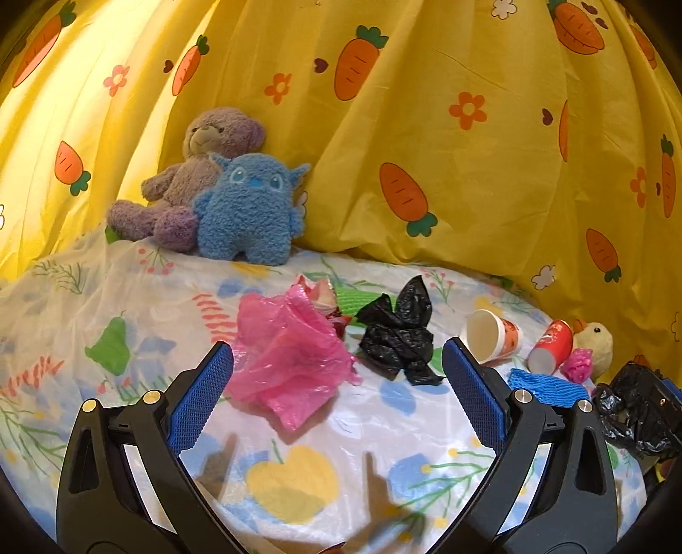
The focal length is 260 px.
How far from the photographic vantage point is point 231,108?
473mm

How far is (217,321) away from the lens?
28.0 cm

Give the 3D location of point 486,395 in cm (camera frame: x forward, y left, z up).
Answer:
(6.8, -4.9, -4.1)

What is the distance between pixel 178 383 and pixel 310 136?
1.588ft

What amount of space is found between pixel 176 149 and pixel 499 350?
0.771m

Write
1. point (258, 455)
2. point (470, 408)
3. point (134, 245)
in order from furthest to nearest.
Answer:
point (134, 245)
point (258, 455)
point (470, 408)

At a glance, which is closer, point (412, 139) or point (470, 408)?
point (470, 408)

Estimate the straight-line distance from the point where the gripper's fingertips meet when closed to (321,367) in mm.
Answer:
45

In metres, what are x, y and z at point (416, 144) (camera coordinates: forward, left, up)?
(0.454, -0.156, 0.251)

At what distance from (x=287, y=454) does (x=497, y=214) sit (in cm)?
48.3

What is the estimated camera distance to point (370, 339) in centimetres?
27.4

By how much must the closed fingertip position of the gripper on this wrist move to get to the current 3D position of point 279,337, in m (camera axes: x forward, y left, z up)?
(0.032, 0.038, -0.008)

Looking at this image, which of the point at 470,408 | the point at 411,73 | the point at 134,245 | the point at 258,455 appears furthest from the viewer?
the point at 411,73

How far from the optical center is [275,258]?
43.5 cm

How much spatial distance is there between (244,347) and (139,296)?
0.192 metres

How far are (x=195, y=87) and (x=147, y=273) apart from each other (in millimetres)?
487

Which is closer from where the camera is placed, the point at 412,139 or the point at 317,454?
the point at 317,454

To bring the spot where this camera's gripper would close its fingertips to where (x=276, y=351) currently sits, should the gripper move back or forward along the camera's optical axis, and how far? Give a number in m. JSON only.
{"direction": "forward", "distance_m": 0.030}

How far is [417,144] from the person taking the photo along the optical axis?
45.4 centimetres

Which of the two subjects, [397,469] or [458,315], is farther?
[458,315]

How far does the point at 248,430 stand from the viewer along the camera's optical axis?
0.166 meters

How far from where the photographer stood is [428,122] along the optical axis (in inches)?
16.96

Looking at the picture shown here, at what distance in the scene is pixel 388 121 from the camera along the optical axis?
0.426 metres

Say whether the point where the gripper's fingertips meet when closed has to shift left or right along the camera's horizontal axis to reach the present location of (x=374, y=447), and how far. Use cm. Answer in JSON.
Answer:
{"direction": "right", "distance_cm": 3.0}

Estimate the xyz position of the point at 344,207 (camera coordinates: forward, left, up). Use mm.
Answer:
(436, -11, 110)

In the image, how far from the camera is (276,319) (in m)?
0.180

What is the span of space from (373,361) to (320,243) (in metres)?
0.278
